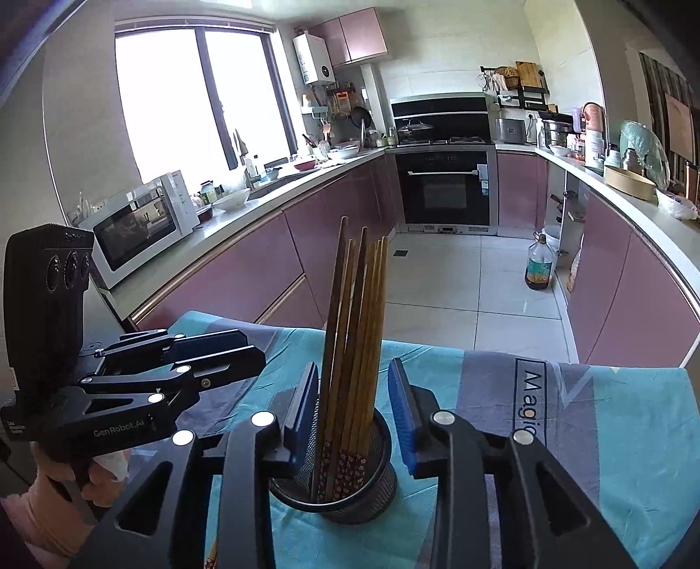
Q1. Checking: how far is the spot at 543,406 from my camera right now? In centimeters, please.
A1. Depth: 20.9 cm.

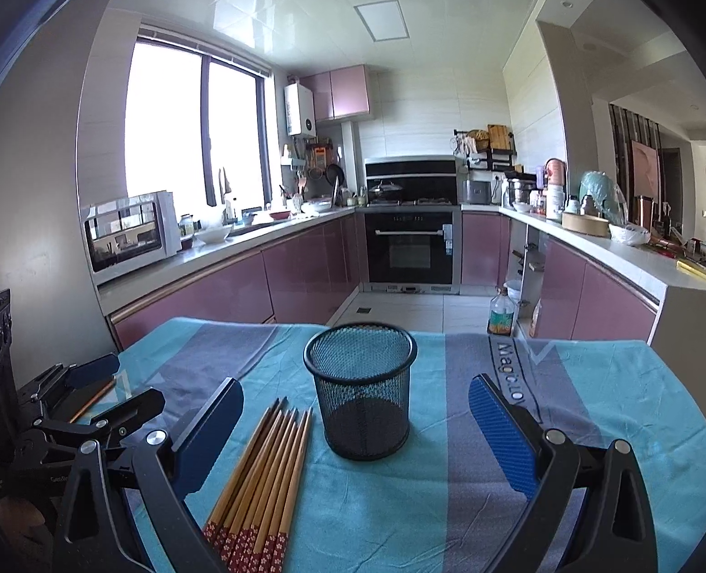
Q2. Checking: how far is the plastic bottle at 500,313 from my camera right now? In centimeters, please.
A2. Depth: 155.7 cm.

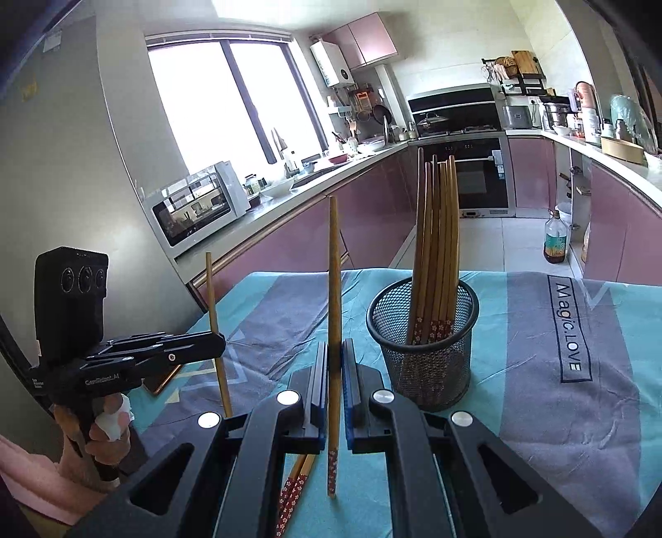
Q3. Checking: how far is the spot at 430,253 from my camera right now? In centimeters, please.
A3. Depth: 20.7 cm.

